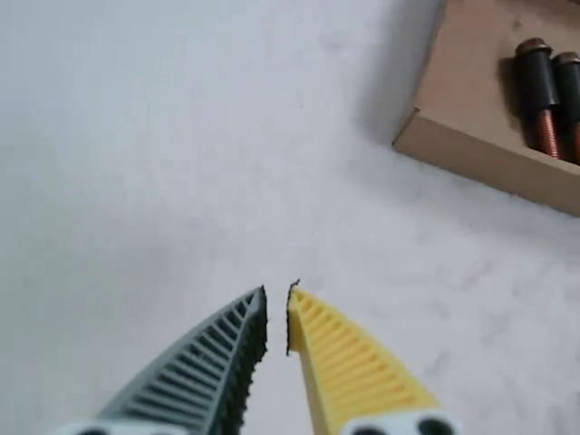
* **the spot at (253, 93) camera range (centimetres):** 23.5
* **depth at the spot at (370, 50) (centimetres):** 25.1
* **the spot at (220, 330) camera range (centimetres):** 10.4
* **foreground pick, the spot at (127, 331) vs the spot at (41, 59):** spot at (127, 331)
